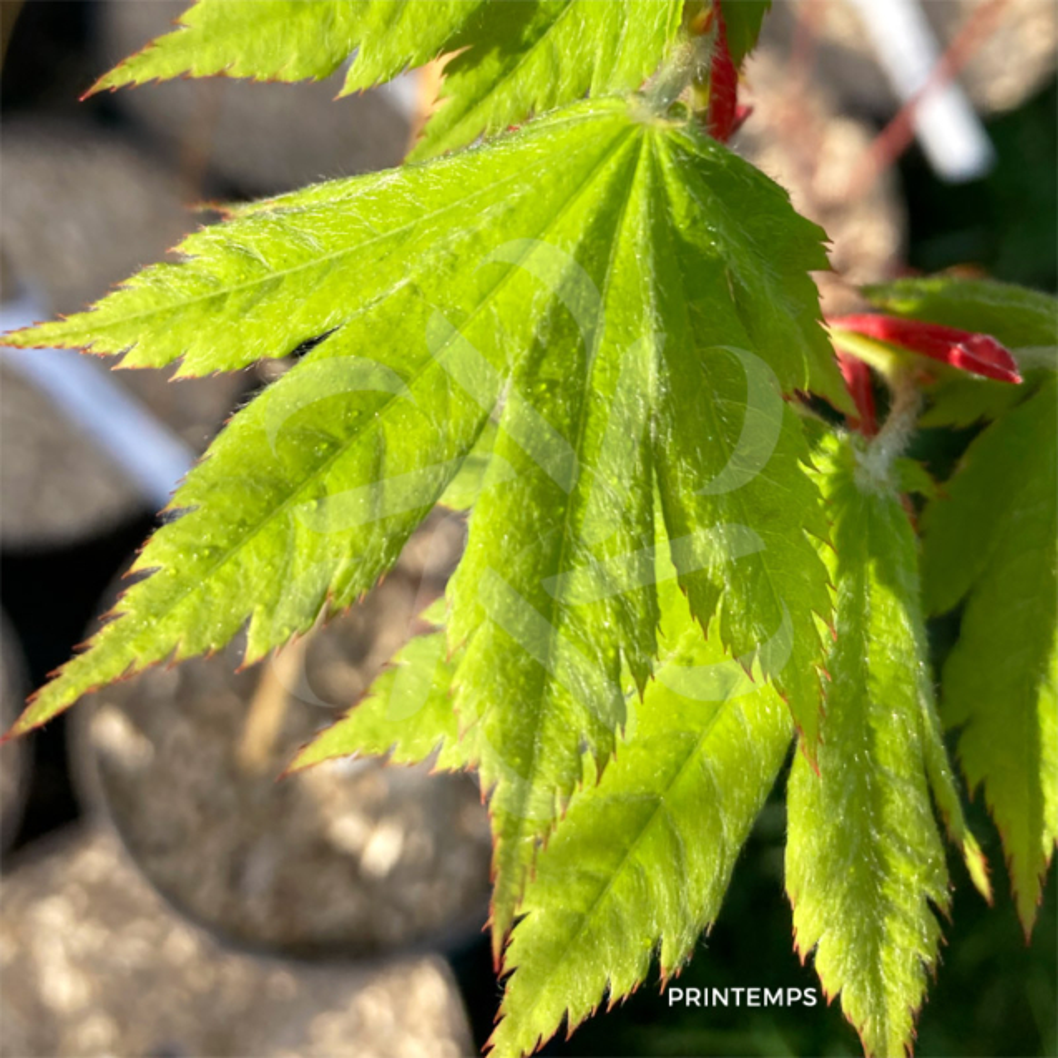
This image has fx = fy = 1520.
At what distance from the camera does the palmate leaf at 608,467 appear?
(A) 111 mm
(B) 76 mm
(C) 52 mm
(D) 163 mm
(A) 111 mm
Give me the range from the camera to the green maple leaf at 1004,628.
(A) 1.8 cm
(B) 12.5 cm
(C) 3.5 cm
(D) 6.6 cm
(B) 12.5 cm
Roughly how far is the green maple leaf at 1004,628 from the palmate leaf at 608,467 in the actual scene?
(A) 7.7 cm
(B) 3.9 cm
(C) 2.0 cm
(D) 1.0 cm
(B) 3.9 cm
